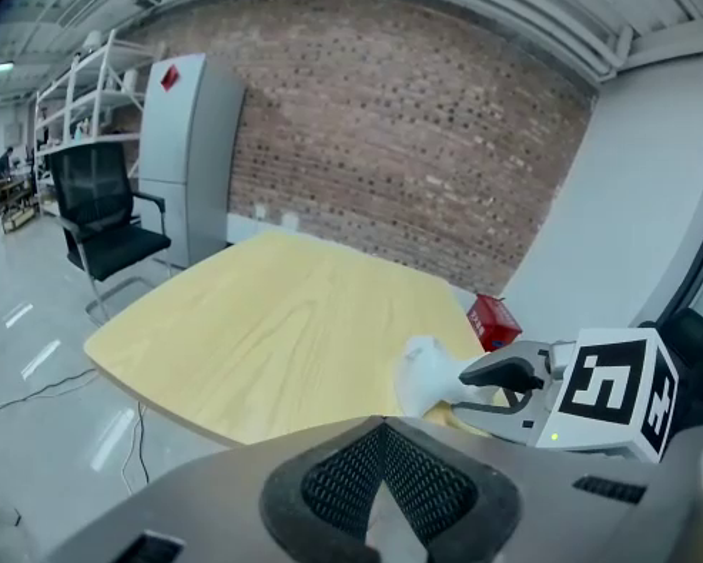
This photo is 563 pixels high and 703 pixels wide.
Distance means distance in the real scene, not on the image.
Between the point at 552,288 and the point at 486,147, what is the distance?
109.8 cm

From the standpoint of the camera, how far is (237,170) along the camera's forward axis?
166.7 centimetres

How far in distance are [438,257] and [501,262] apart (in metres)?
0.56

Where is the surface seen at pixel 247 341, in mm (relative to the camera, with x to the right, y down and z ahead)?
(-134, 73, 257)

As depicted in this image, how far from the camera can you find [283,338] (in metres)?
0.28

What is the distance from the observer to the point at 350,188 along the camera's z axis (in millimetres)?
1594

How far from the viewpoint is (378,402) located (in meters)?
0.22

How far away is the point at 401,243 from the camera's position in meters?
1.69

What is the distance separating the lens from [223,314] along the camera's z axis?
0.947 ft

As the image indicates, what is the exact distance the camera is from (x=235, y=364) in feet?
0.73

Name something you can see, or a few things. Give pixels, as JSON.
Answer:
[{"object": "grey cabinet", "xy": [194, 137]}, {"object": "black office chair", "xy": [109, 214]}]

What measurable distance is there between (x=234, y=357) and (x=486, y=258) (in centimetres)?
186.6

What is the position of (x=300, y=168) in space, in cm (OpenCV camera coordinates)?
(-40.3, -86.8, 159.3)

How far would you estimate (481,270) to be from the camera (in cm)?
163.5

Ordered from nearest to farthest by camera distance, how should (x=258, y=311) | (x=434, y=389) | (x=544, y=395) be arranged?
1. (x=544, y=395)
2. (x=434, y=389)
3. (x=258, y=311)

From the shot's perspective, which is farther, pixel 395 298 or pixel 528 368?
pixel 395 298

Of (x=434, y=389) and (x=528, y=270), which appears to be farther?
(x=528, y=270)

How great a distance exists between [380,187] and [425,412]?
1.60 m
